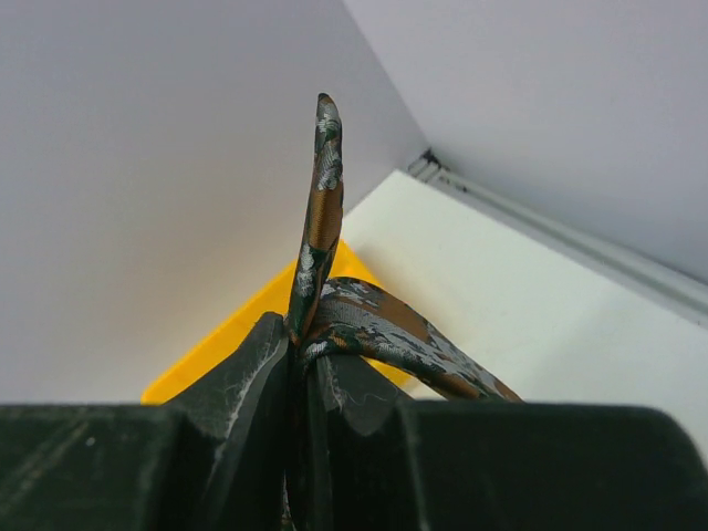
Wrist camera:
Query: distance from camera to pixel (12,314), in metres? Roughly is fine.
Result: 0.62 m from the camera.
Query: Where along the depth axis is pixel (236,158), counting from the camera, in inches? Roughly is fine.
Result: I'd say 26 in.
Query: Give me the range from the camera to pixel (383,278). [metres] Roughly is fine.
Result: Looks like 0.65 m.
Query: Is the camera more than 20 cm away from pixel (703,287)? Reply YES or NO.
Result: YES
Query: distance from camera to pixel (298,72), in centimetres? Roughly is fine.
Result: 66 cm or so.
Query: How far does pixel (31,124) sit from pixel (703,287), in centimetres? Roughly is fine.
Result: Approximately 72 cm.
